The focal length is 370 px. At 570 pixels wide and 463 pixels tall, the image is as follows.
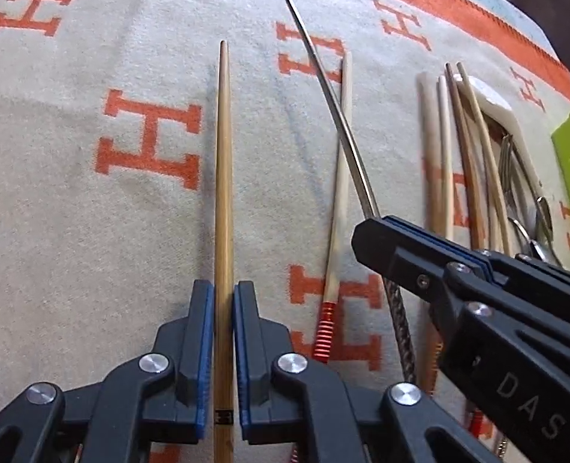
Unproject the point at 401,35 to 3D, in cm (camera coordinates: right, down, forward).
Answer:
(9.5, -14.5, 24.5)

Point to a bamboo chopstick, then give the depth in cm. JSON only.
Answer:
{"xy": [224, 144], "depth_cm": 15.3}

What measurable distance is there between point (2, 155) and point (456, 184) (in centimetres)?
24.8

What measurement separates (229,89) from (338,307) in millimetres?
114

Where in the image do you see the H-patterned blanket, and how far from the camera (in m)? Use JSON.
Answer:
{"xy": [25, 150], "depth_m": 0.129}

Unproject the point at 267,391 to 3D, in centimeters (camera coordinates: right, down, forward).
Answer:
(-0.3, 3.6, 7.8)

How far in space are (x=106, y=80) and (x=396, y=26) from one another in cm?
21.8

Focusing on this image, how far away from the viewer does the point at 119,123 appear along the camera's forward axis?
0.149m

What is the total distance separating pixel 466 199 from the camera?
0.697 feet

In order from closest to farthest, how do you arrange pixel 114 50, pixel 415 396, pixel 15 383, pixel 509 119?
pixel 415 396 → pixel 15 383 → pixel 114 50 → pixel 509 119

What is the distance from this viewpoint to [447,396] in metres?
0.167

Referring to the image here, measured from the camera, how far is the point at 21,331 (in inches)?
4.37

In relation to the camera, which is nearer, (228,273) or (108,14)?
(228,273)

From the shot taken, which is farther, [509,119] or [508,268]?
[509,119]

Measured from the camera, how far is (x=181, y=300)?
0.452 ft

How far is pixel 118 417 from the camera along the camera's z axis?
0.062 metres

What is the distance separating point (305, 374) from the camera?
80 mm

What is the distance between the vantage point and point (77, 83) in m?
0.147
